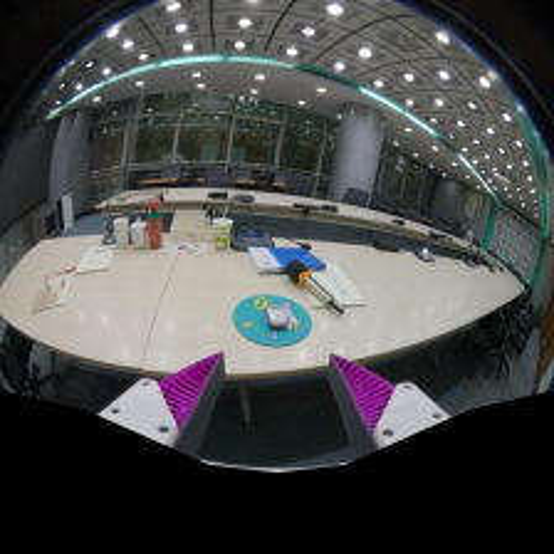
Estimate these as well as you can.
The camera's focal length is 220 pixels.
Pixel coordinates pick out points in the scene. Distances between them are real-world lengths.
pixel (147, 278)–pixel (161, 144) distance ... 5.16m
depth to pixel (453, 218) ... 6.33m
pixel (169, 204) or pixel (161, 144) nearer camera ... Pixel (169, 204)
